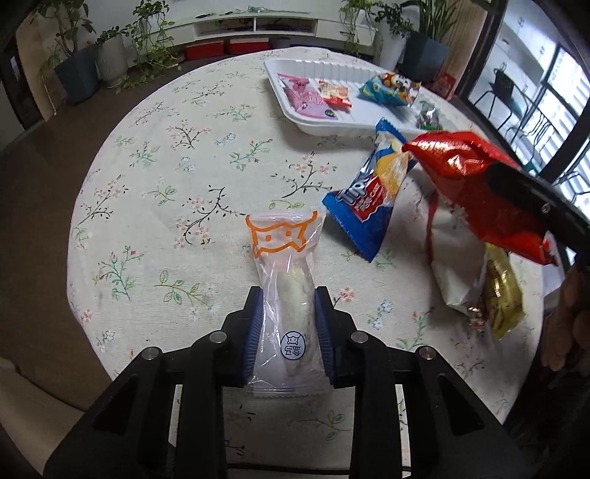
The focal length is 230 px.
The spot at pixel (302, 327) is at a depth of 119 millimetres.
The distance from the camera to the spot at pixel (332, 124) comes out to 194 millimetres.
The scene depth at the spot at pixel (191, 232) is 162 millimetres.
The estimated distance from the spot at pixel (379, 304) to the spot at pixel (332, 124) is 163 millimetres.
